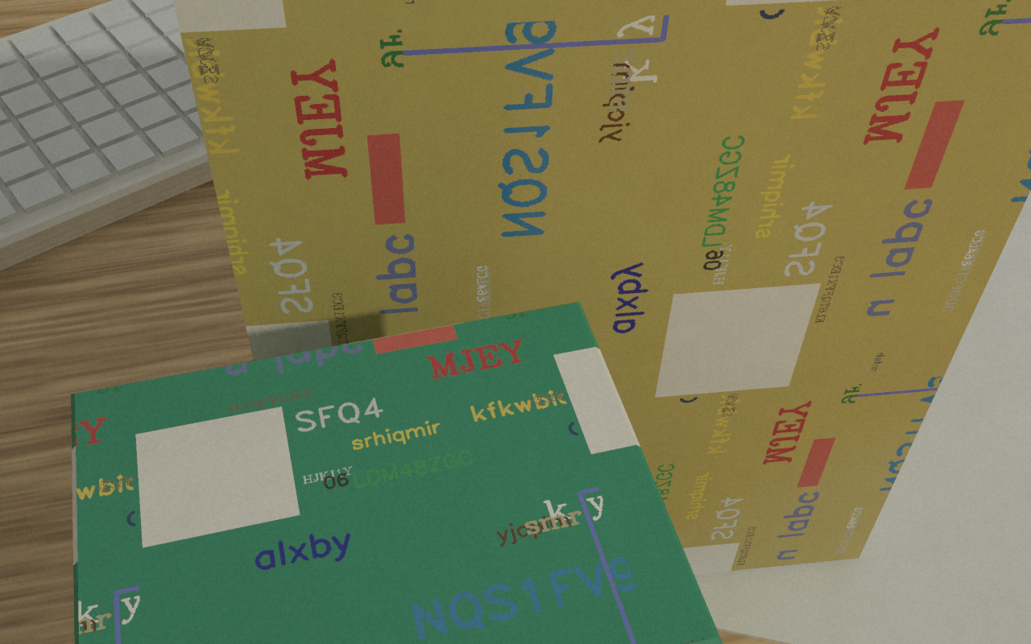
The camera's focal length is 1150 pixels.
Estimate the distance from the camera to the spot at pixel (511, 333). I need it in centimetres.

19.5 centimeters.

depth of the spot at pixel (385, 566)
I need it in centimetres.

16.4 centimeters.

How far does the camera sit from the spot at pixel (919, 425), in centimetres?

31.0 centimeters.

If I'm looking through this camera, how far away is the spot at pixel (991, 293), in centimetres?

44.1 centimeters.

Camera-to-spot at pixel (72, 412) range, in centimetres?

18.2 centimeters.

please estimate depth for the spot at pixel (341, 395)
I need it in centimetres.

18.5 centimeters.

